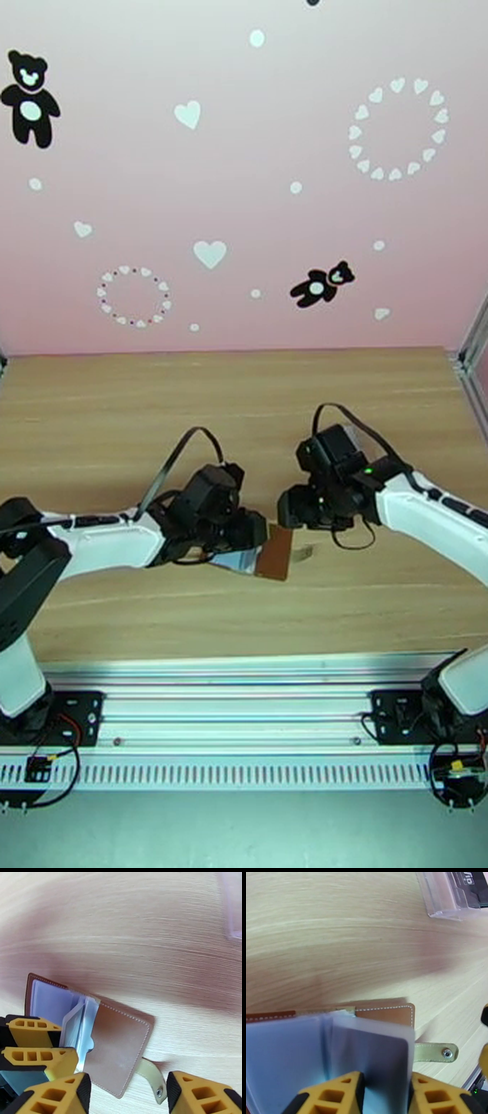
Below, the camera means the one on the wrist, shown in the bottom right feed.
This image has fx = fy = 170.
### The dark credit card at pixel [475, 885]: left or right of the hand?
Right

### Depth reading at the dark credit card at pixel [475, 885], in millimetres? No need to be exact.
About 157 millimeters

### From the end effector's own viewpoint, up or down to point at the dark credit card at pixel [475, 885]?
Up

